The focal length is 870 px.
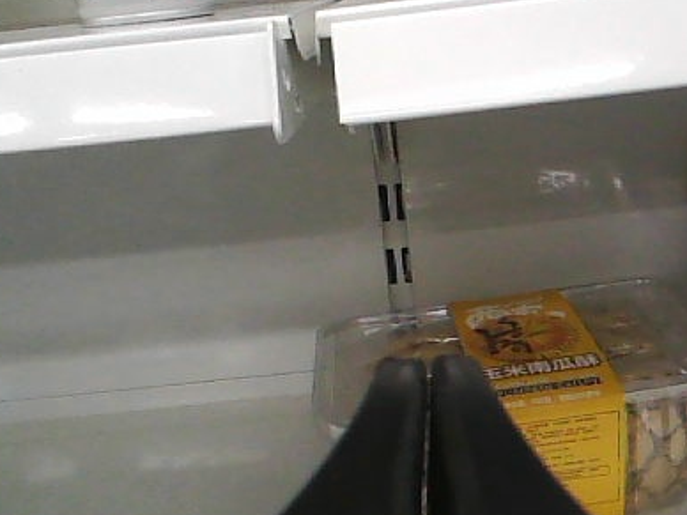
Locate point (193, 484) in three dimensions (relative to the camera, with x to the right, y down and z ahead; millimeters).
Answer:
(-95, 146, 592)

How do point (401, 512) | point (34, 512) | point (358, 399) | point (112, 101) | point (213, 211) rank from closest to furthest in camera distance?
point (401, 512)
point (112, 101)
point (358, 399)
point (34, 512)
point (213, 211)

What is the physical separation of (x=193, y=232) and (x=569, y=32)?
0.460 m

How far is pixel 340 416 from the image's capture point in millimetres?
462

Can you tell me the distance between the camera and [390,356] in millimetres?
518

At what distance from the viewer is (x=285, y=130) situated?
25.9 centimetres

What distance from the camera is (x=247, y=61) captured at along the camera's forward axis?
25.7 centimetres

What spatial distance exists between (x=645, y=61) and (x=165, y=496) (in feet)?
1.497

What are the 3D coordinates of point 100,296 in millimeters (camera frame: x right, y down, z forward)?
(-180, 28, 677)

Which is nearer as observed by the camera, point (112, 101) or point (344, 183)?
point (112, 101)

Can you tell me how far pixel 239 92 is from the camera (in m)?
0.257

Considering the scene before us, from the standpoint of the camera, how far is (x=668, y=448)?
1.487 ft

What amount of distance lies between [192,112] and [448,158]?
37.2 cm

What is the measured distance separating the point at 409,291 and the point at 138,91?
16.24 inches

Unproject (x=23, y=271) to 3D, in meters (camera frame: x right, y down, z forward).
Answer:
(-0.233, 0.009, 0.675)

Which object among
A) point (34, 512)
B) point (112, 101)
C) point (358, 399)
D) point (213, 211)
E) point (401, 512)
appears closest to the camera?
point (401, 512)

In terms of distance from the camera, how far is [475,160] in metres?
0.610

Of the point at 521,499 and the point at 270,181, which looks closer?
the point at 521,499

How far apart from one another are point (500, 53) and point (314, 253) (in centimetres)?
43.0

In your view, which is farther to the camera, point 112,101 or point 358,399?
point 358,399

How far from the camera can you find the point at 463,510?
0.264ft

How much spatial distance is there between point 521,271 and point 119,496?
31.0 cm

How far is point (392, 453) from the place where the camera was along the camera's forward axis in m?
0.090
